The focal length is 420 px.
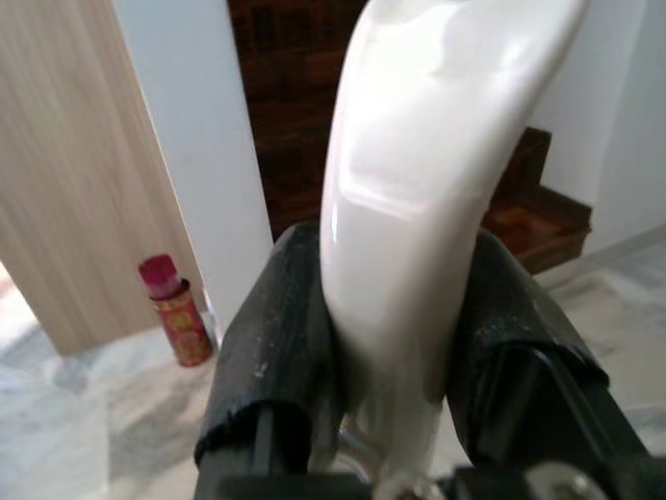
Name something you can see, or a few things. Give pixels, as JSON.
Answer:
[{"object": "dustpan handle", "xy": [416, 219]}]

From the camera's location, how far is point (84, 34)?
0.894 meters

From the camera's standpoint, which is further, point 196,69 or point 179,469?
point 179,469

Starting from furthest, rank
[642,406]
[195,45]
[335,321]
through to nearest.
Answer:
[642,406]
[195,45]
[335,321]

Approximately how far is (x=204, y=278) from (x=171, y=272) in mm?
286

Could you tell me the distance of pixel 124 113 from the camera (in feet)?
3.233

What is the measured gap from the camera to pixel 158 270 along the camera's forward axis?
1021mm

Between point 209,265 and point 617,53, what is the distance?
3.327ft

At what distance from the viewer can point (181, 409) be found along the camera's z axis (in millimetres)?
1029

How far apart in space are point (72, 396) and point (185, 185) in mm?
785

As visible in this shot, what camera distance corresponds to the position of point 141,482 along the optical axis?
2.892 ft

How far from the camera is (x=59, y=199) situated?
102.5cm

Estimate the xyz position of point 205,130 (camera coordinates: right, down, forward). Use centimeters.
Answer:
(-20.1, -17.6, 65.8)

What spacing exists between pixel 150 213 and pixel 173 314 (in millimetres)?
282

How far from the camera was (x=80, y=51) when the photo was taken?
0.904 metres

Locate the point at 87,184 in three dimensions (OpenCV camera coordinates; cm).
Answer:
(-60.6, -14.3, 103.3)

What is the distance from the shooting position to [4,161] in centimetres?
94.9
